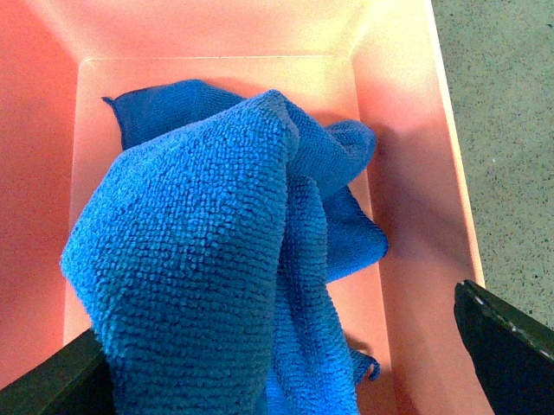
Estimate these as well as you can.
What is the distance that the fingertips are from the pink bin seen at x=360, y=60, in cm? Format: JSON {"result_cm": 21.5}
